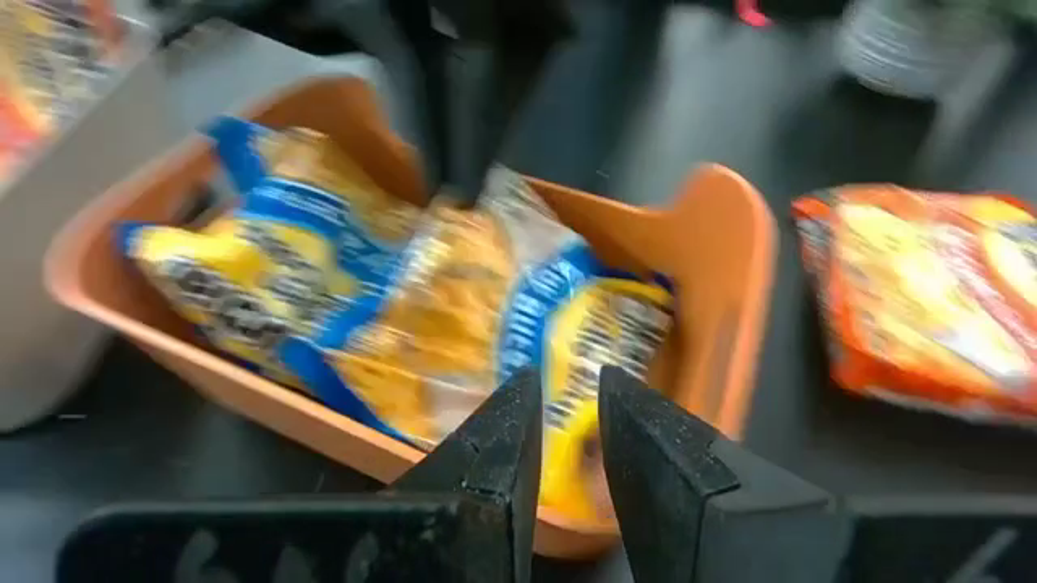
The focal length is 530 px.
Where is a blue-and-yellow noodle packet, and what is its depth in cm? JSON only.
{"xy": [253, 277], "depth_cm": 16.9}
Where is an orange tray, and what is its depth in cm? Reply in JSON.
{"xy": [704, 240], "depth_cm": 19.9}
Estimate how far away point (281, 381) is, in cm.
17.7
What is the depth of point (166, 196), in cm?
18.6
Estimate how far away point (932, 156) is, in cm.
33.2
